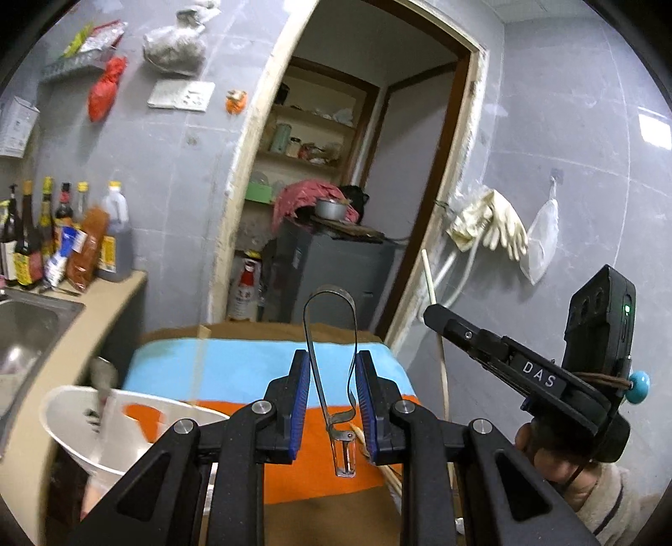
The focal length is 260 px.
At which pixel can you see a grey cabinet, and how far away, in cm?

(332, 273), 123.4 cm

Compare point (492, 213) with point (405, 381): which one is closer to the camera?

point (405, 381)

